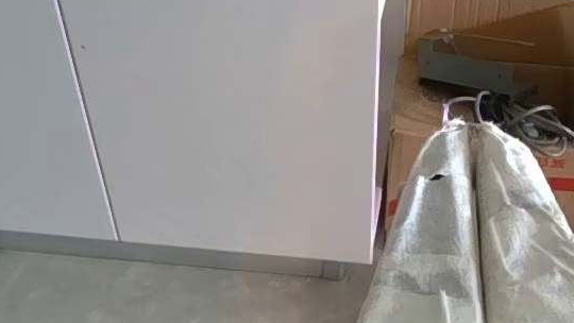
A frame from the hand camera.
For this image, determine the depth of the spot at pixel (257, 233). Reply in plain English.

The depth of the spot at pixel (257, 233) is 93.9 cm.

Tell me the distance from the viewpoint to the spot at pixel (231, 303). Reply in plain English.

The range from the camera to the spot at pixel (231, 303) is 103.7 cm.

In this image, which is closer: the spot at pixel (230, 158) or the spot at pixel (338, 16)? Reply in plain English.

Out of the spot at pixel (230, 158) and the spot at pixel (338, 16), closest to the camera is the spot at pixel (338, 16).

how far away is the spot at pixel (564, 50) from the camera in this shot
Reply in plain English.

The camera sees the spot at pixel (564, 50) at a depth of 108.0 cm.

